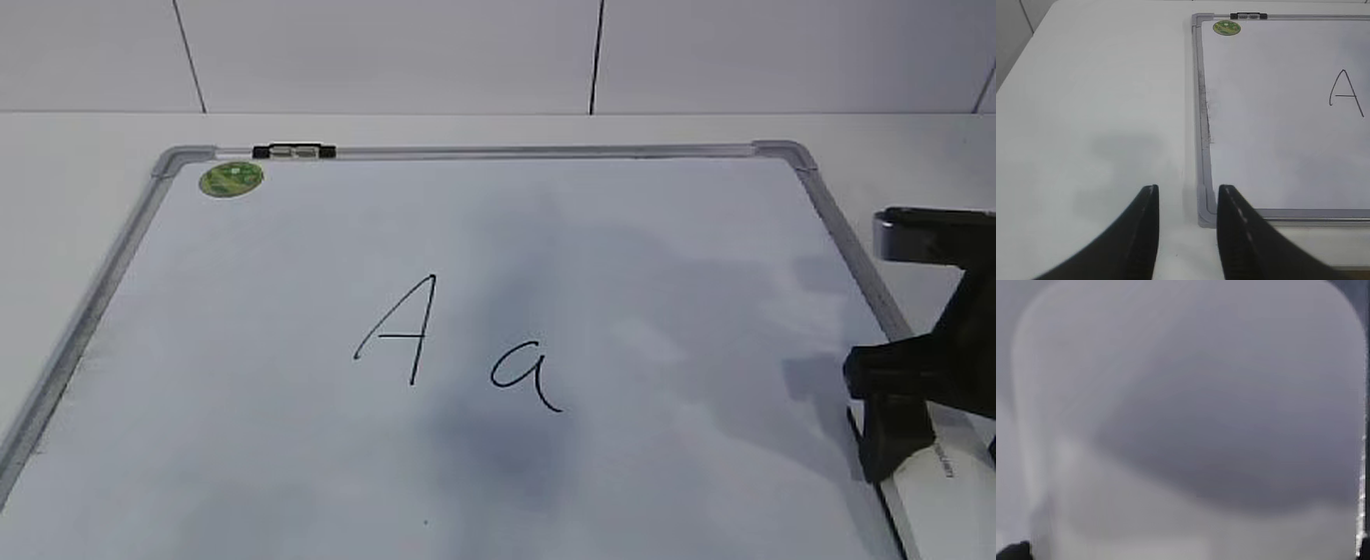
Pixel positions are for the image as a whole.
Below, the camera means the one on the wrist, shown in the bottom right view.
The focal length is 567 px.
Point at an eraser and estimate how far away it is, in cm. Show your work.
Position in the image: (1191, 502)
Opposite edges: (1031, 512), (1357, 512)
Apparent span = 1357 - 1031 = 326 px
True span ≈ 6.2 cm
Depth = focal length * true span / apparent span = 567 * 6.2 / 326 = 10.8 cm
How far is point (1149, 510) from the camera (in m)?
0.11
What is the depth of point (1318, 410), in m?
0.10
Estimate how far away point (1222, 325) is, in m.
0.10
